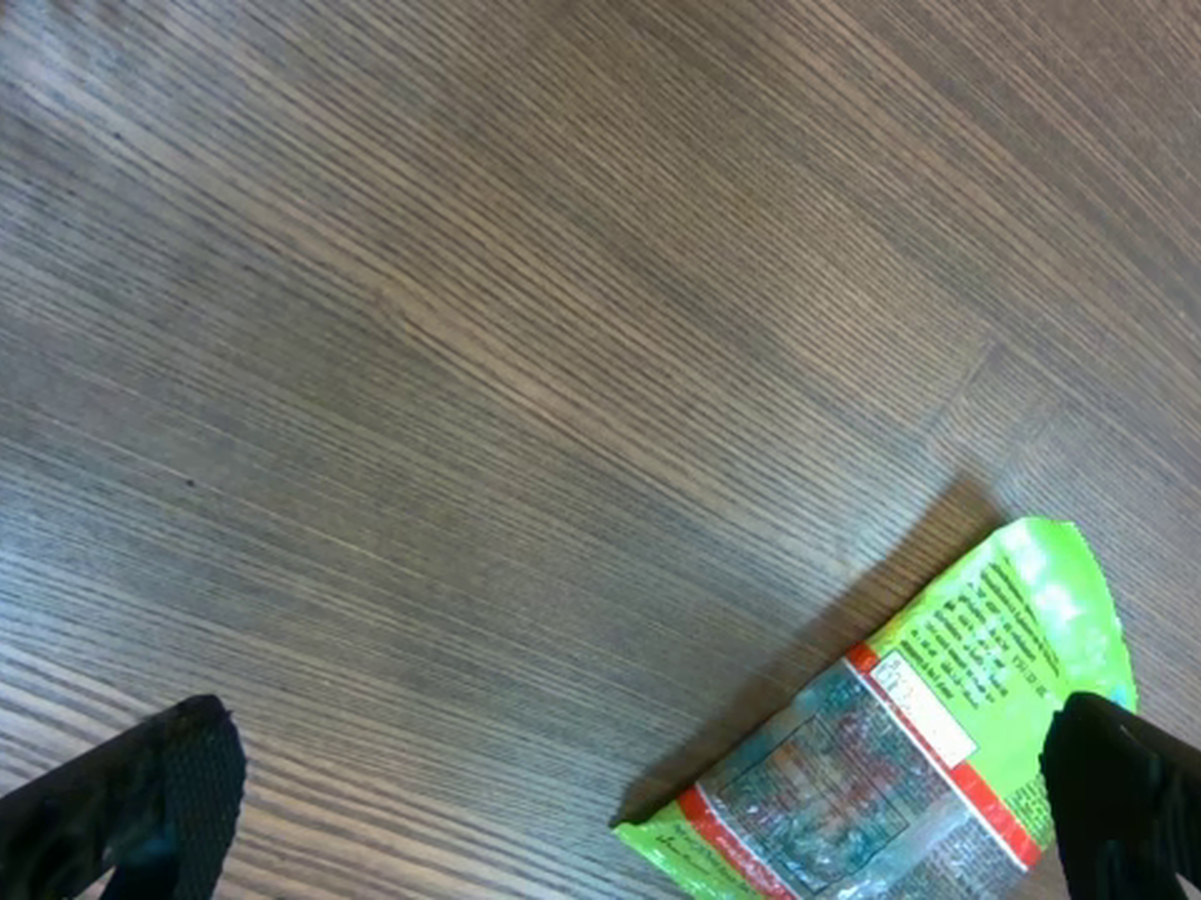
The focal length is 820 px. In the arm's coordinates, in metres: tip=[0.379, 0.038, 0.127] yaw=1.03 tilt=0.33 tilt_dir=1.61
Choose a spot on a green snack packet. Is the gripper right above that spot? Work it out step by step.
Green snack packet: pixel (876, 798)
Spot straight below the gripper: (507, 438)
Offset right in the image ≈ 0.116 m
Offset up in the image ≈ -0.129 m
Image right, in the arm's axes = (cos(yaw), sin(yaw)) = (cos(1.03), sin(1.03)) = (0.515, 0.857)
Image up, in the arm's axes = (-sin(yaw), cos(yaw)) = (-0.857, 0.515)
Move = offset right × image right + offset up × image up = 0.116 × (0.515, 0.857) + (-0.129) × (-0.857, 0.515) = (0.170, 0.033) m
Goal = tip + move = (0.379, 0.038) + (0.170, 0.033) = (0.549, 0.071) m
Length of the move = √(0.170² + 0.033²) = 0.173 m
Lined up (within 0.02 m)? 0.173 ≥ 0.02, so no
